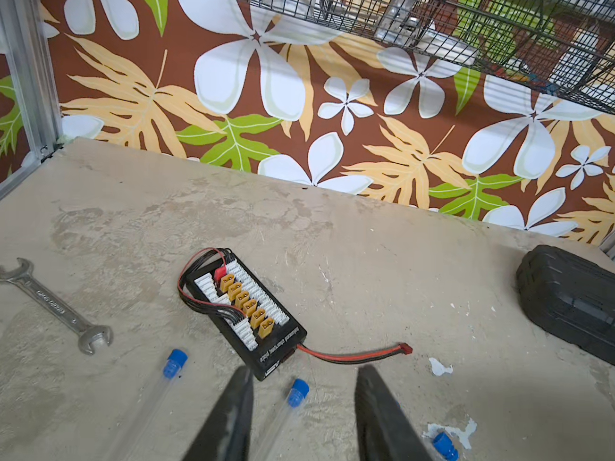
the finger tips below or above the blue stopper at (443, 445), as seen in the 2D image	above
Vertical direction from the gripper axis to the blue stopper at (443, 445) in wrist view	down
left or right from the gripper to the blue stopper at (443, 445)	right
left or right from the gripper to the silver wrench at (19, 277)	left
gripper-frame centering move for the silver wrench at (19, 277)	29.5 cm left, 12.3 cm down
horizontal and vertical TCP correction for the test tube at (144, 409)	13.8 cm left, 18.4 cm down
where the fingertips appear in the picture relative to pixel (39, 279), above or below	below
